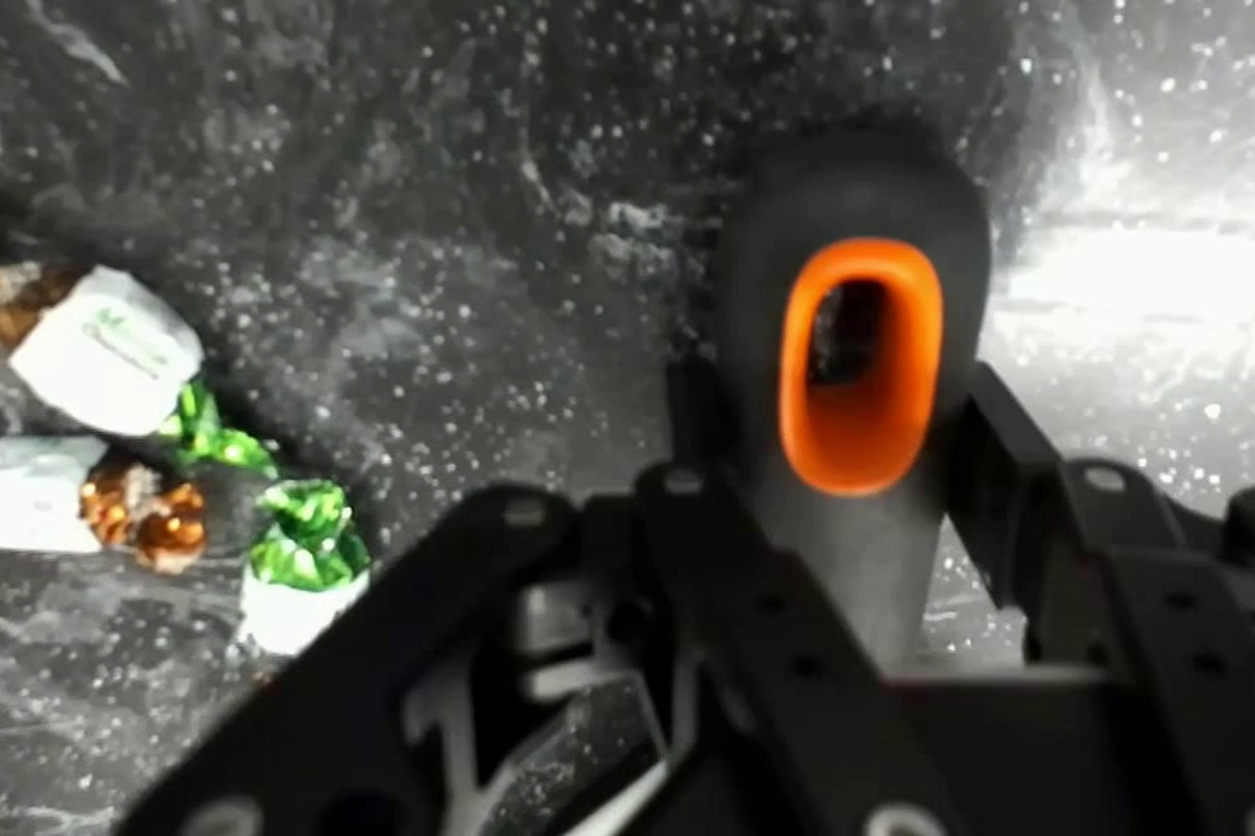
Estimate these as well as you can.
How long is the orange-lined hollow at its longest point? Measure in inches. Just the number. 1.4
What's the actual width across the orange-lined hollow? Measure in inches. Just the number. 0.8
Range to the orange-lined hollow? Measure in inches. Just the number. 5.9
